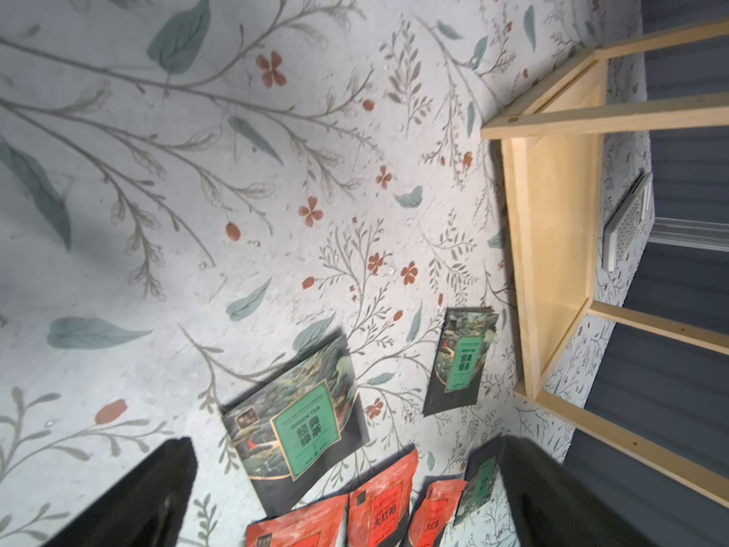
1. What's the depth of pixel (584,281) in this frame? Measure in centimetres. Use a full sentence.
Along the camera's viewing axis, pixel (584,281) is 44.4 centimetres out.
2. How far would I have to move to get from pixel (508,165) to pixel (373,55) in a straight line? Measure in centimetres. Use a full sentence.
The estimated distance from pixel (373,55) to pixel (508,165) is 13.7 centimetres.
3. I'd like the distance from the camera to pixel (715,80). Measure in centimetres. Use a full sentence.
The camera is separated from pixel (715,80) by 48.9 centimetres.
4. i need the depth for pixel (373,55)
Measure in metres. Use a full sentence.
From the lens, pixel (373,55) is about 0.176 metres away.
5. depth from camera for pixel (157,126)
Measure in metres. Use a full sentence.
The depth of pixel (157,126) is 0.118 metres.
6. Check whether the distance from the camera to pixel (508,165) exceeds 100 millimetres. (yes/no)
Yes.
